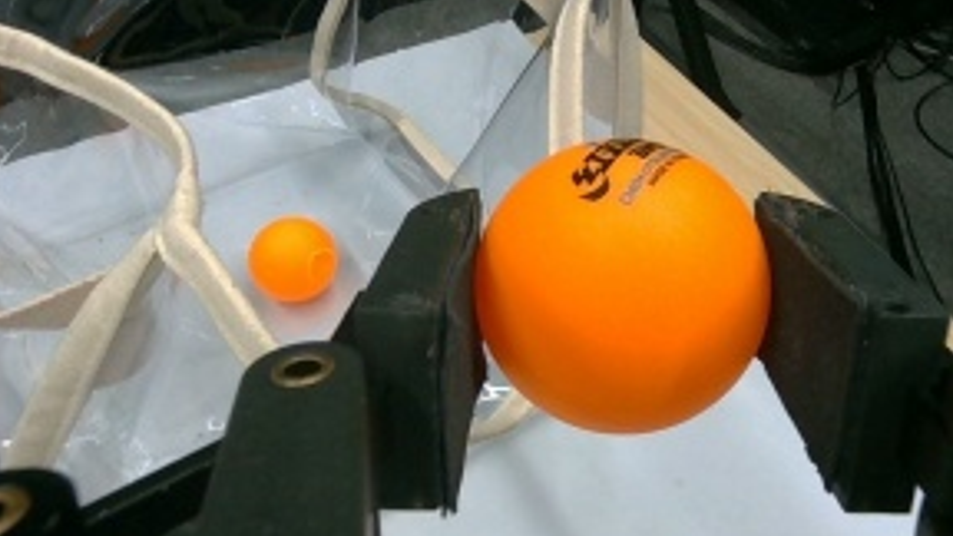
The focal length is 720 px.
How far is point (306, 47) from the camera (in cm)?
37.4
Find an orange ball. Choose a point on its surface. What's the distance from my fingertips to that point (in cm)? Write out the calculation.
Where the fingertips would meet: pixel (614, 249), depth ≈ 11.2 cm
Orange ball: pixel (292, 259), depth ≈ 32.8 cm
Forward = object depth − fingertip depth = 32.8 − 11.2 = 21.6 cm
Right of the fingertips ≈ -13.0 cm
Down from the fingertips ≈ 1.8 cm
Straight-line distance = √(forward² + right² + down²) = √(21.6² + (-13.0)² + 1.8²) = 25.3 cm
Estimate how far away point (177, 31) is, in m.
0.313
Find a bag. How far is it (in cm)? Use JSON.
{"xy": [226, 21], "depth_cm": 32.7}
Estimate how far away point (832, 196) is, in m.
1.378
